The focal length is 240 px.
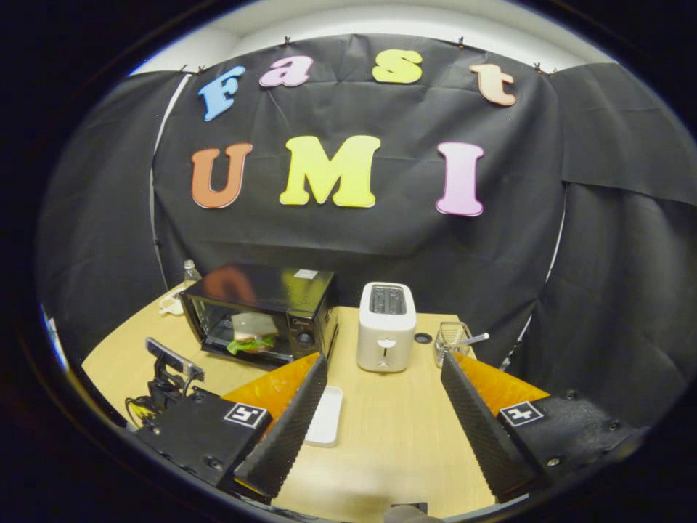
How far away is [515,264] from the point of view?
28.66 inches

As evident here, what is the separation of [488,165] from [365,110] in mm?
497

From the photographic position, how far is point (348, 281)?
85.0 cm

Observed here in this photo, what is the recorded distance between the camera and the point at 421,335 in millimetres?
635

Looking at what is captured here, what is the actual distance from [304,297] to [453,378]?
1.314ft

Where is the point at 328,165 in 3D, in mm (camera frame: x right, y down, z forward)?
(-79, -386, 766)

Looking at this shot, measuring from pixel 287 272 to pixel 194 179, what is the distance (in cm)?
75.4

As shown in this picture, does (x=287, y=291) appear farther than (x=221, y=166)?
No

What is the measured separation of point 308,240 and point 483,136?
0.78 meters

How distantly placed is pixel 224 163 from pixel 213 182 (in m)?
0.11

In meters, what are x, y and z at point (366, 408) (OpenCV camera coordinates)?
(0.026, 0.334, 0.383)

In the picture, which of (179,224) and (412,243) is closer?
(412,243)

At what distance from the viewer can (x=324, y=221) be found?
2.666 feet

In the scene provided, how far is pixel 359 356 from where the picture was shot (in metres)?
0.50

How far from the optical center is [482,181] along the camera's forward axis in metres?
0.67

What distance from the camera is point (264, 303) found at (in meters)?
0.44

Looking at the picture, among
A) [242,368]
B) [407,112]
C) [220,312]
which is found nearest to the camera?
[242,368]

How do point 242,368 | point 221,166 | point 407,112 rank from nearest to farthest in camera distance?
point 242,368, point 407,112, point 221,166

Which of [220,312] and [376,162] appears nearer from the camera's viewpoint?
[220,312]

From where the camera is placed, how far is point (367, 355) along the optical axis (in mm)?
479

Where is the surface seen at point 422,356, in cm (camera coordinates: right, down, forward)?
(18.8, 28.4, 54.6)

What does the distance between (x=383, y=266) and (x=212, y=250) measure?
2.440 ft

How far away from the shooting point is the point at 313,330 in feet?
1.40
